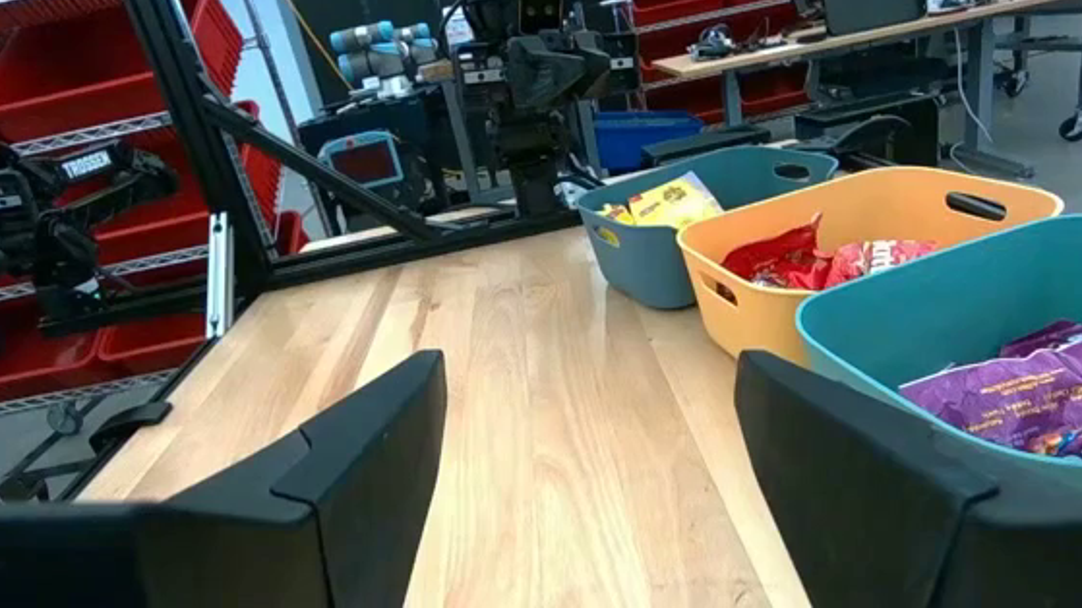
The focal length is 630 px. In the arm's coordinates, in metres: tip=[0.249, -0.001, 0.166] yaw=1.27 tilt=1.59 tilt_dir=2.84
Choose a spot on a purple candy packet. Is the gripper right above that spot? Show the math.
Purple candy packet: pixel (1055, 403)
Where the gripper would land: below the picture
Error right in the picture ≈ 0.171 m
Error up in the picture ≈ 0.117 m
Picture right, in the arm's axes = (cos(yaw), sin(yaw)) = (cos(1.27), sin(1.27)) = (0.296, 0.955)
Picture up, in the arm's axes = (-sin(yaw), cos(yaw)) = (-0.955, 0.296)
Move = error right × picture right + error up × picture up = 0.171 × (0.296, 0.955) + 0.117 × (-0.955, 0.296) = (-0.061, 0.198) m
New position = tip + move = (0.249, -0.001) + (-0.061, 0.198) = (0.188, 0.197) m
Distance to move = √((-0.061)² + 0.198²) = 0.207 m
Lined up (within 0.02 m)? 0.207 ≥ 0.02, so no
